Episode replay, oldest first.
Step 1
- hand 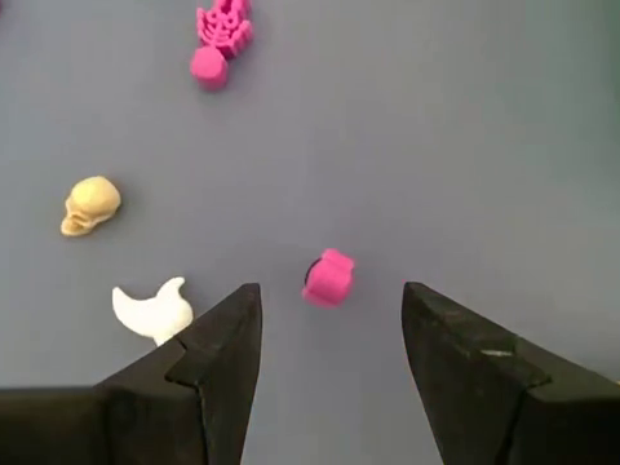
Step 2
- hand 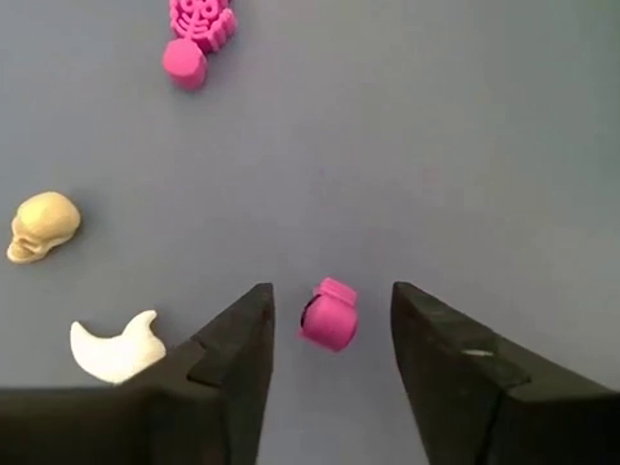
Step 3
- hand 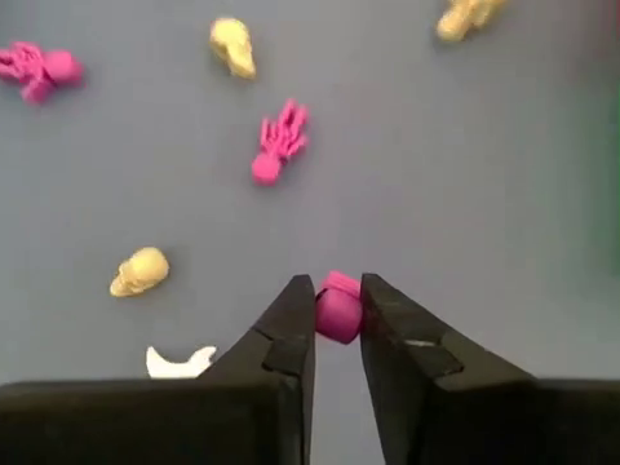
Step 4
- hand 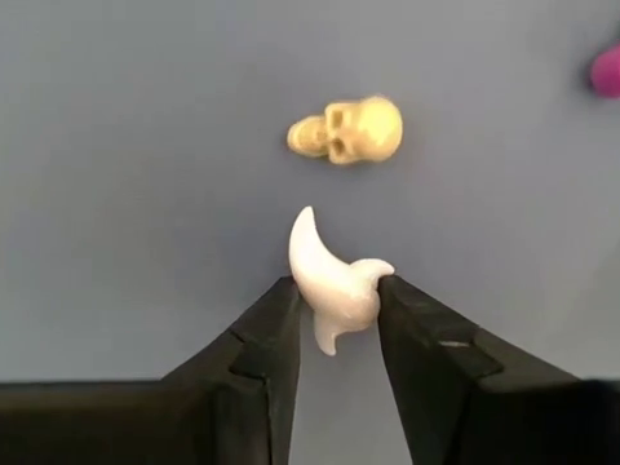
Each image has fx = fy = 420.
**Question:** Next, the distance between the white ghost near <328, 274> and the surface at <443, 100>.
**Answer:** 5.0 centimetres

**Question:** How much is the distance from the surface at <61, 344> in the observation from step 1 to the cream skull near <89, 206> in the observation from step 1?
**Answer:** 5.5 centimetres

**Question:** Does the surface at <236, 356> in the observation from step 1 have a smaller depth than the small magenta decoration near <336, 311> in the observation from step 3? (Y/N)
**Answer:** Y

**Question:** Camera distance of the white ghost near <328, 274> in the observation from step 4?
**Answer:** 10.4 centimetres

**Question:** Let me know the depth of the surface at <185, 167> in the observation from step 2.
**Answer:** 12.9 centimetres

